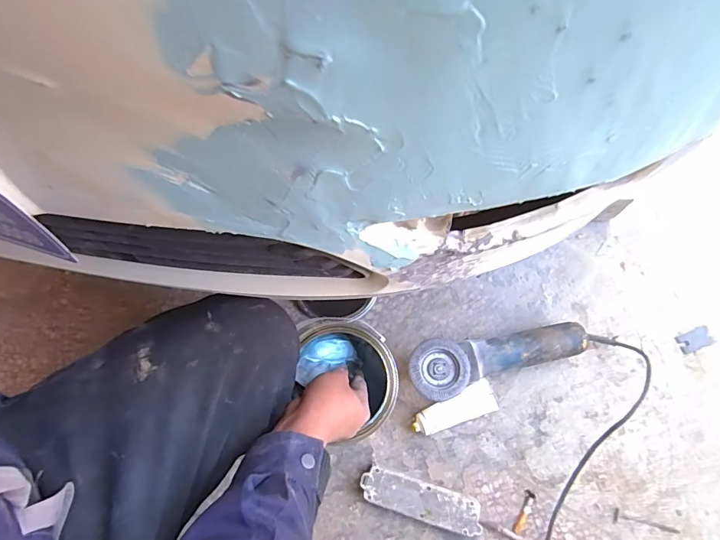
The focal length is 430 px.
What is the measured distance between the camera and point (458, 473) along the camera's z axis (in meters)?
0.689

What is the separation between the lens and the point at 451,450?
27.41 inches

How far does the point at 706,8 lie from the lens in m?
0.188

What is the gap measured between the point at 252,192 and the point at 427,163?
0.351ft

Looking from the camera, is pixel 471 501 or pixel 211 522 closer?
pixel 211 522

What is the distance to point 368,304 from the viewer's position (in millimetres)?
762

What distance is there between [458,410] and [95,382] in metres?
0.519

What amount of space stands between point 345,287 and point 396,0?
1.041ft

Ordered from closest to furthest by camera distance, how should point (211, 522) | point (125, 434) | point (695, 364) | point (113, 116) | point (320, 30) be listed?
point (320, 30), point (113, 116), point (211, 522), point (125, 434), point (695, 364)

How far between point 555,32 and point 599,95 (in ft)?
0.216

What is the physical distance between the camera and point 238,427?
456 mm

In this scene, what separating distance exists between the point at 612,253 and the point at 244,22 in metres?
0.795

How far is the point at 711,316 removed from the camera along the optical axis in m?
0.736

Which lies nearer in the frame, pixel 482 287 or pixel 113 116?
pixel 113 116

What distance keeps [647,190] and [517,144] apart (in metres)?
0.688

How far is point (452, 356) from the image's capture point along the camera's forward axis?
2.114ft

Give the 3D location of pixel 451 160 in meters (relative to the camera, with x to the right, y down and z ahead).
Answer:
(0.053, -0.063, 0.248)

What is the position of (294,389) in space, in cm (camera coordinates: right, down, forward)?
(-8.3, 15.2, 54.8)

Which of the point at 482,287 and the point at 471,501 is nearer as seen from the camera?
the point at 471,501

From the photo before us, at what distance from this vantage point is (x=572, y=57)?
0.625 feet

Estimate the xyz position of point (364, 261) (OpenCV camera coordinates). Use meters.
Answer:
(0.004, -0.006, 0.359)

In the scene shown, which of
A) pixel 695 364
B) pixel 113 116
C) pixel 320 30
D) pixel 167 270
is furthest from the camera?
pixel 695 364

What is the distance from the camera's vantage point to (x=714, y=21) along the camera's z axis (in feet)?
0.652
